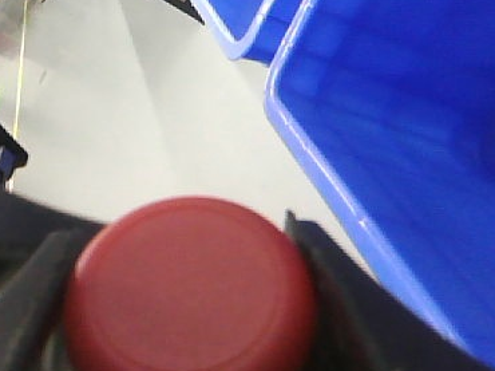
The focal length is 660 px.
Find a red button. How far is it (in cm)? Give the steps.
Pixel: (190, 312)
Edges: (63, 313), (316, 313)
Size in pixels = 316 - 63 = 253 px
Actual size ≈ 3.5 cm
Depth = focal length * actual size / size in pixels = 660 * 3.5 / 253 = 9.1 cm
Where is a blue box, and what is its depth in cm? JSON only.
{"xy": [444, 125], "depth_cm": 44.2}
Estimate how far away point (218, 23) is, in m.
0.520
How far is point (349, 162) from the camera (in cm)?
34.4
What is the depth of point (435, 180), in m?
0.384
